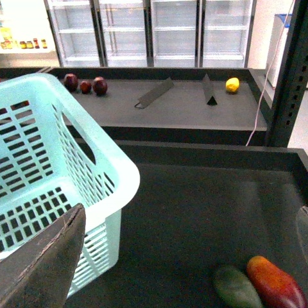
Q1. how far should the hand go to the side and up or down to be in front of the dark-green fruit seen at (237, 289)
A1. Right by 110 millimeters and down by 355 millimeters

Q2. What's the approach-axis offset to the dark-green fruit seen at (237, 289) from the fingertips?
A2. Roughly 194 millimeters

